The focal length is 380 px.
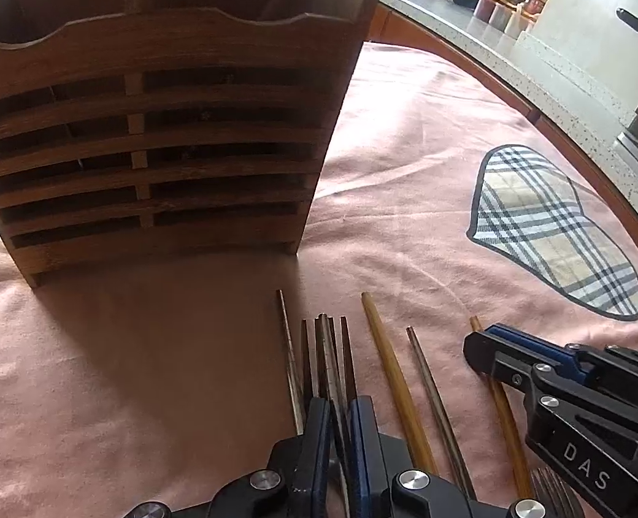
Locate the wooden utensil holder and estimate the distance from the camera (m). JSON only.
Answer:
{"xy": [140, 149], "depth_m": 0.120}

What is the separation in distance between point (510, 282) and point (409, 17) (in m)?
0.689

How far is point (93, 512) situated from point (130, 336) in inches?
2.85

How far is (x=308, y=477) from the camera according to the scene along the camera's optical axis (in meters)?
0.073

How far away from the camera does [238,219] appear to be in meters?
0.162

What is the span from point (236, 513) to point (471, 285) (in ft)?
0.587

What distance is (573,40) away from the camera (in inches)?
23.36

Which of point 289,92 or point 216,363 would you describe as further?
point 216,363

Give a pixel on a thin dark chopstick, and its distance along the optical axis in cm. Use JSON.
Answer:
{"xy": [331, 351], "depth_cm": 15.1}

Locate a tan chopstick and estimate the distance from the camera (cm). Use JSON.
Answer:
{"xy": [394, 363], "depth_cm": 15.5}

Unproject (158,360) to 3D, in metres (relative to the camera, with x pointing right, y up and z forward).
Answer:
(-0.064, -0.038, 0.136)

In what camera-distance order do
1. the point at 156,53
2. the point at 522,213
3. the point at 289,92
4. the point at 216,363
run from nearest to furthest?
1. the point at 156,53
2. the point at 289,92
3. the point at 216,363
4. the point at 522,213

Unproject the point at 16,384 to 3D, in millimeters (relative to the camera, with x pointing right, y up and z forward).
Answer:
(-124, -45, 111)

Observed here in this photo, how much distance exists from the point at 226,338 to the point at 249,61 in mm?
105

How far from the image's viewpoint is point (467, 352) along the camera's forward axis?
0.551ft

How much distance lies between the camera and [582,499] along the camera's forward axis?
0.400ft

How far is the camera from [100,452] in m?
0.107

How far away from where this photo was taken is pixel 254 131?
130 mm

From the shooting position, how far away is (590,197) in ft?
1.060

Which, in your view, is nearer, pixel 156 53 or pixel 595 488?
pixel 595 488
